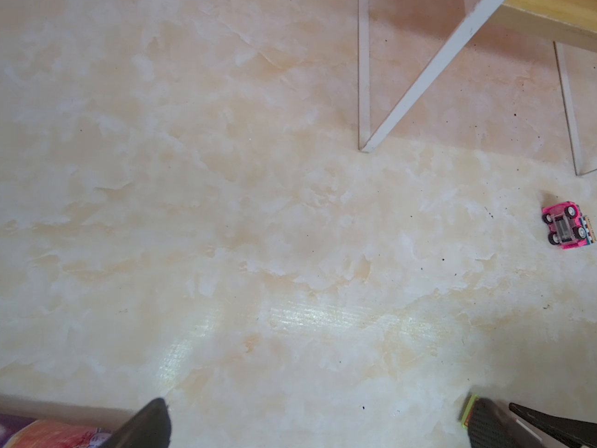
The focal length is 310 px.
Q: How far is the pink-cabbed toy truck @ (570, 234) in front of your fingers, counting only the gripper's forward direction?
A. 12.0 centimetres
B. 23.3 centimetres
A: B. 23.3 centimetres
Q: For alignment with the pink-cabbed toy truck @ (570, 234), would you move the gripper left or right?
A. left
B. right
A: B. right
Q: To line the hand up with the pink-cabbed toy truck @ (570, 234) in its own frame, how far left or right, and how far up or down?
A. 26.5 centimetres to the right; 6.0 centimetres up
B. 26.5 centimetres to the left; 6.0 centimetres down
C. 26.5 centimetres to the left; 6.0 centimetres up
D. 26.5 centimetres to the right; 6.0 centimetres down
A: D. 26.5 centimetres to the right; 6.0 centimetres down
